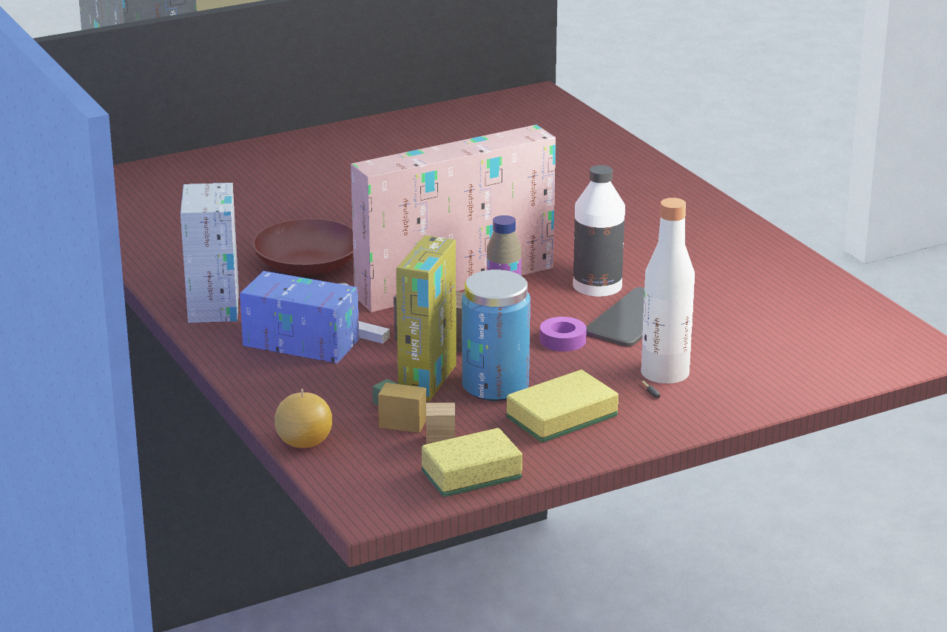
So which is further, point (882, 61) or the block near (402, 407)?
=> Point (882, 61).
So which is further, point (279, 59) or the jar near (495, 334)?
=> Point (279, 59).
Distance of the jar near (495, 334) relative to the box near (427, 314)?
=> Approx. 0.09 meters.
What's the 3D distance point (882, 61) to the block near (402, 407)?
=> Approx. 2.49 meters.
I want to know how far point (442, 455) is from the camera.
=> Approx. 2.37 meters.
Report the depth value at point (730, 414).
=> Approx. 2.52 meters.
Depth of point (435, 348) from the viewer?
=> Approx. 2.54 meters.
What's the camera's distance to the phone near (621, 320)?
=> Approx. 2.72 meters.
